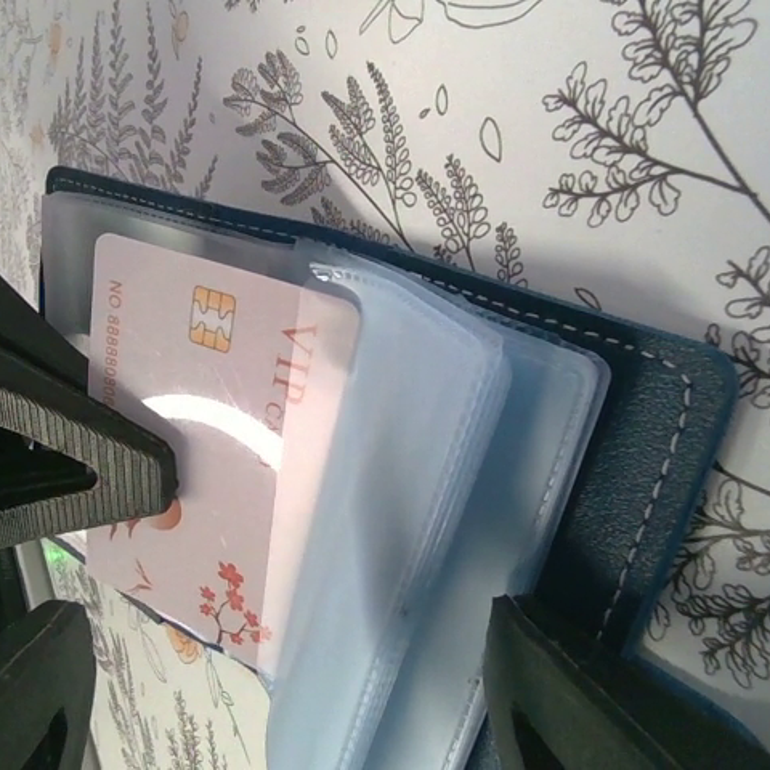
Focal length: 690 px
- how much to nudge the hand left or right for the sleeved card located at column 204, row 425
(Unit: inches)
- Close to 0.7 inches to the left.
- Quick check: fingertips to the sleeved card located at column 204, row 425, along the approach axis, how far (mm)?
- 48 millimetres in the pointing direction.
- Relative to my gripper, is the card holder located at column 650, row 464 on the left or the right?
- Confirmed: right.
